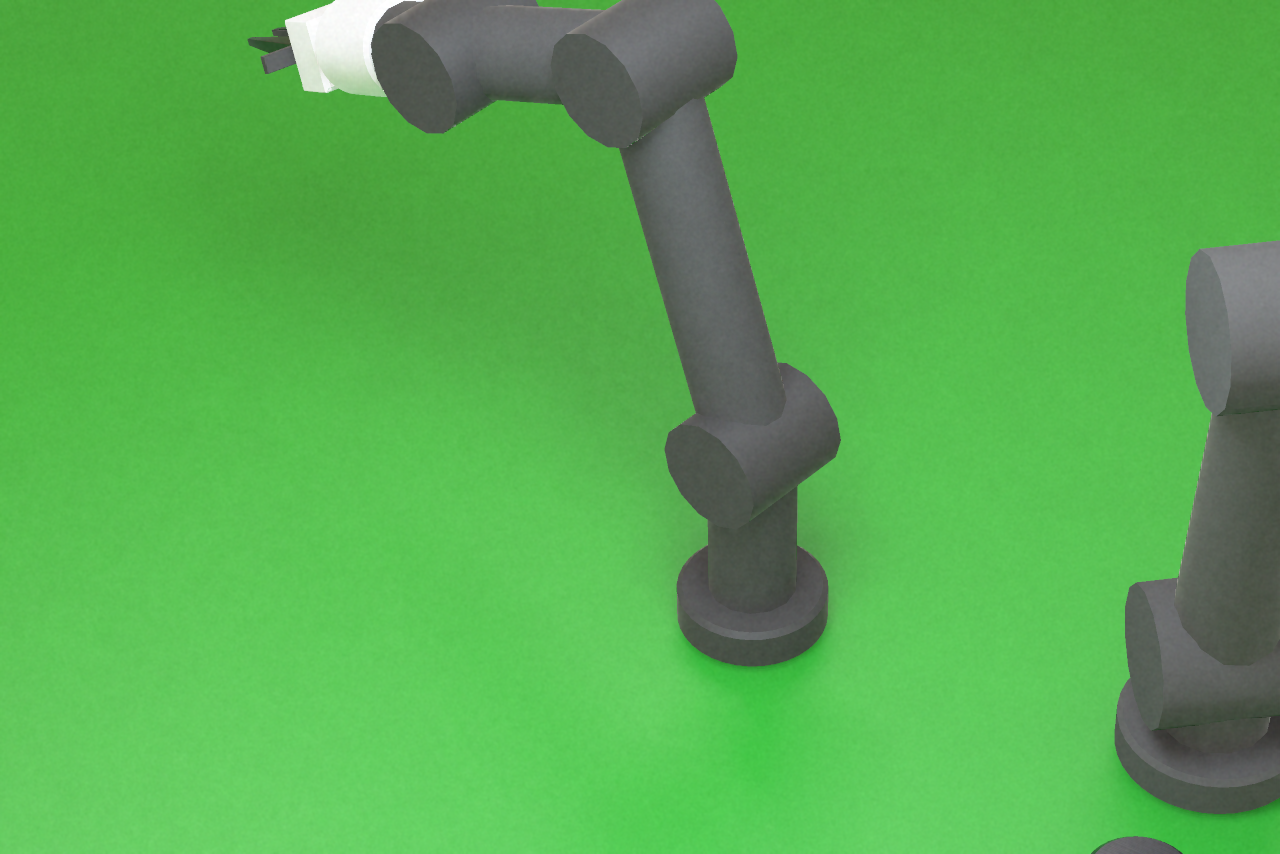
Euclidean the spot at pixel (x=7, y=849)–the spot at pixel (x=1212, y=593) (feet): 2.8
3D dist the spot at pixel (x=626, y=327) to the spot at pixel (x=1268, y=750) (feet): 2.2
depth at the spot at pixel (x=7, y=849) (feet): 7.9
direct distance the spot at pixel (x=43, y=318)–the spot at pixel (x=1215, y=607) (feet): 3.4
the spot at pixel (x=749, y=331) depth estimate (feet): 7.8
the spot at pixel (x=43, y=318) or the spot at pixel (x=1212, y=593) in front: spot at pixel (x=1212, y=593)
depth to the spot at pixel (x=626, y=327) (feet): 9.3
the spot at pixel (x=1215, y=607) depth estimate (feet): 7.5
